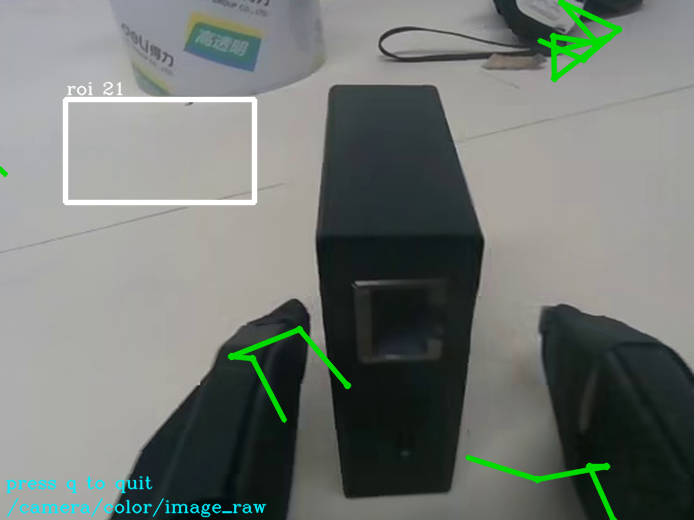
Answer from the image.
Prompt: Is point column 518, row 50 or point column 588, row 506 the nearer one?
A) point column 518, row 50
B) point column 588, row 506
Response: B

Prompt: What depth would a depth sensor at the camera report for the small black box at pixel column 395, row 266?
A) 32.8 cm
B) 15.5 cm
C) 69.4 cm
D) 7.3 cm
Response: D

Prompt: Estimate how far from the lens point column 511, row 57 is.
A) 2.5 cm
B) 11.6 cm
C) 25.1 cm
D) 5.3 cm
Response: C

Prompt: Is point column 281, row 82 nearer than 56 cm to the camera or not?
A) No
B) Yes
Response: B

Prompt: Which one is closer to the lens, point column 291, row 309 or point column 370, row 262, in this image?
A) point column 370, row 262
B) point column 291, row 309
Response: A

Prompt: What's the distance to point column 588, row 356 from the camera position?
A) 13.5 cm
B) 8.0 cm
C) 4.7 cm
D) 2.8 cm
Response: B

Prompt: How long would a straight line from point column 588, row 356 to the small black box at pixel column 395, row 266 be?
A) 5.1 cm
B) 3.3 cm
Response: B

